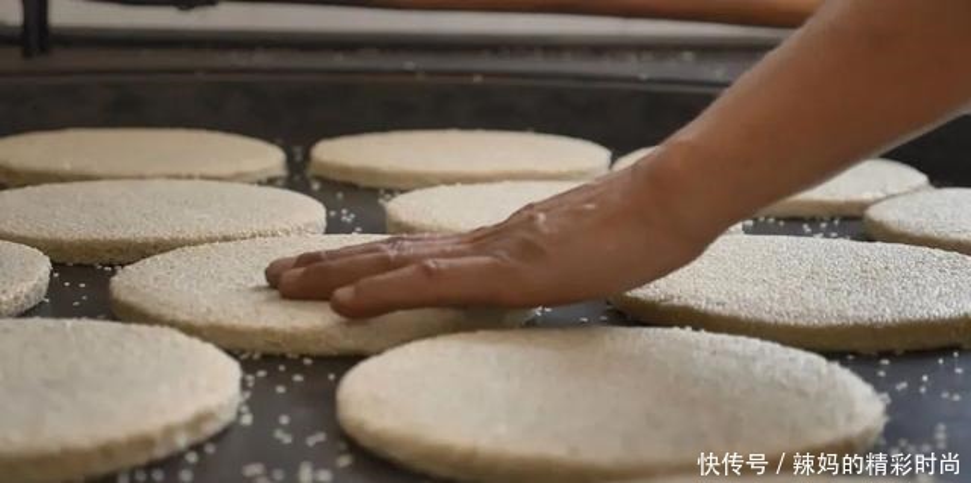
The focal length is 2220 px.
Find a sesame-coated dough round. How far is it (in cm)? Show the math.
Position in the image: (260, 312)
Edges: (111, 281), (524, 321)
Size in pixels = √((524 − 111)² + (321 − 281)²) = 415 px
Real size ≈ 16.5 cm
Depth = focal length × real size / size in pixels = 2220 × 16.5 / 415 = 88.3 cm
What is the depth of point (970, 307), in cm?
89.1
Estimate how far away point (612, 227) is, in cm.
81.3
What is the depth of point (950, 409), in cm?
82.3
